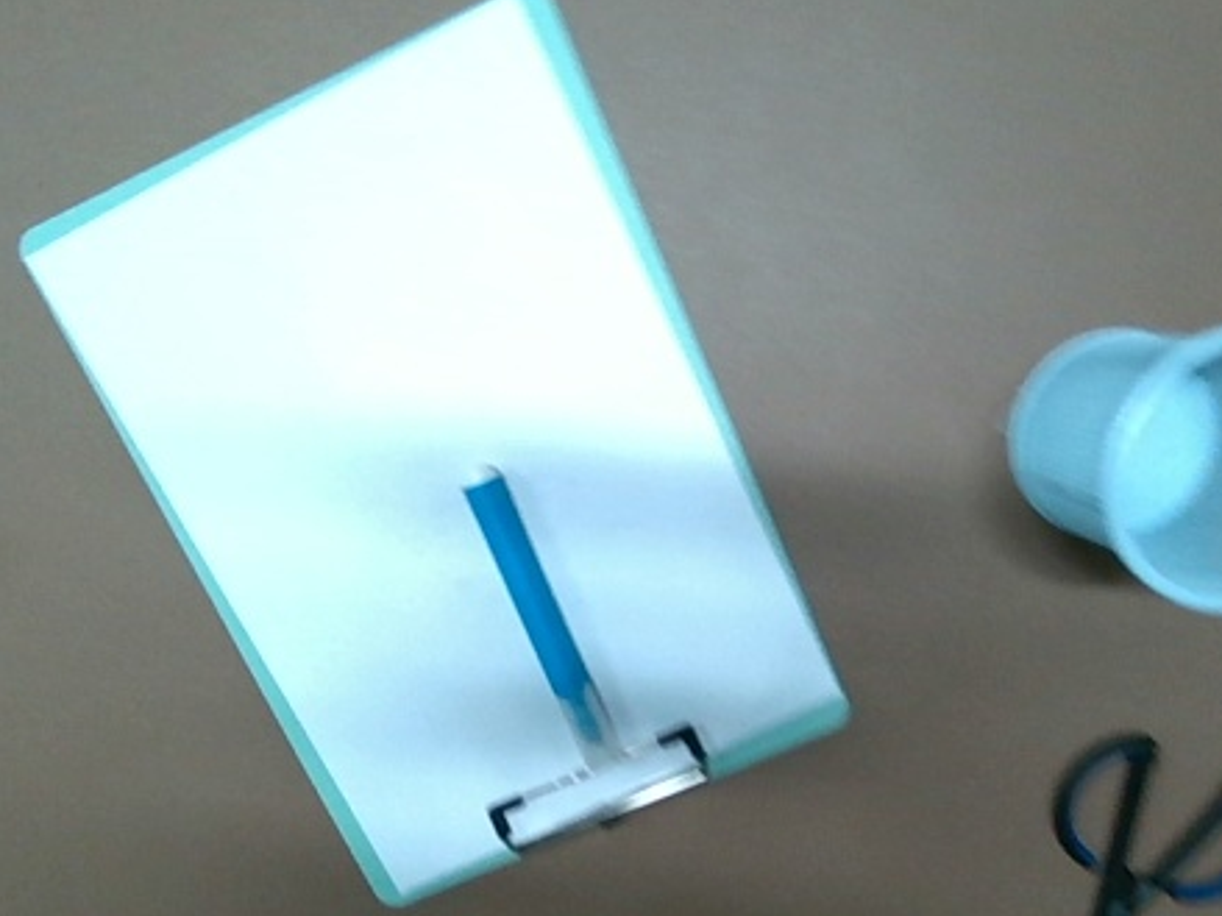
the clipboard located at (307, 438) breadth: 8.7 inches.
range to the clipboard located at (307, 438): 16.7 inches.
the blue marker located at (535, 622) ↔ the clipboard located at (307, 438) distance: 4.5 inches.
